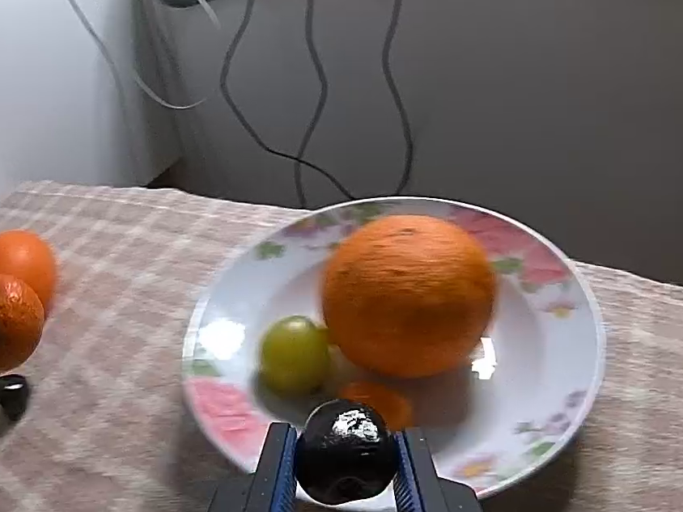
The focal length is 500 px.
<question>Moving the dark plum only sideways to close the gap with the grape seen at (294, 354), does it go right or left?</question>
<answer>Right</answer>
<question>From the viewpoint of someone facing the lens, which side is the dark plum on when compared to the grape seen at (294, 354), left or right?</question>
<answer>Right</answer>
